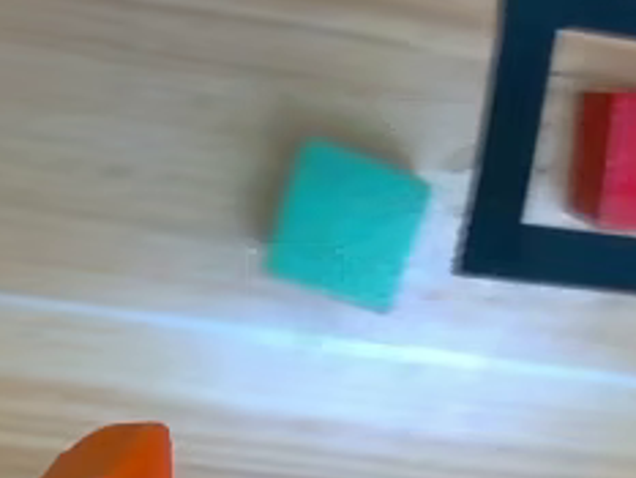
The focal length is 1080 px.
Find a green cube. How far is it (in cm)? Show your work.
Location: (348, 225)
Endpoints: (322, 294), (369, 154)
Size in pixels = √((369 − 322)² + (294 − 154)²) = 148 px
True size ≈ 4.2 cm
Distance from the camera = focal length × true size / size in pixels = 1080 × 4.2 / 148 = 30.6 cm
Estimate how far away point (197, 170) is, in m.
0.34
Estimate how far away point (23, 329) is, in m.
0.35
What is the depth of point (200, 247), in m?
0.35
